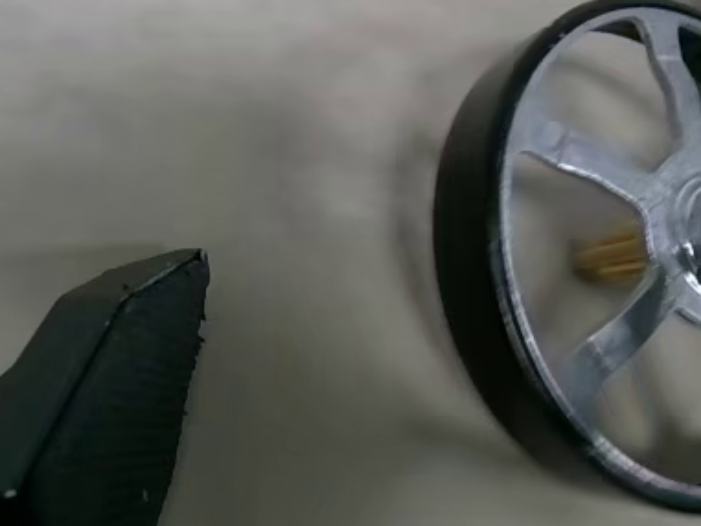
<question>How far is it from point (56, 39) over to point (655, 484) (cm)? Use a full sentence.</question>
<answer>distance from point (56, 39) to point (655, 484) is roughly 11.5 cm</answer>
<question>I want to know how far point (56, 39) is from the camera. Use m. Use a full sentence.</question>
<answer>The range from the camera to point (56, 39) is 0.119 m.</answer>
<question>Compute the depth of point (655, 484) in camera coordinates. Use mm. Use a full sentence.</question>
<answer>The z-distance from the camera to point (655, 484) is 99 mm.</answer>
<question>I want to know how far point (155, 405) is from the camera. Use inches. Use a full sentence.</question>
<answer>Point (155, 405) lies at roughly 3.2 in from the camera.</answer>
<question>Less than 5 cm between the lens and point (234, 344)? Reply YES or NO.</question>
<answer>NO.</answer>
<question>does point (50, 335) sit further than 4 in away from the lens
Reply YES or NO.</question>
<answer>NO.</answer>
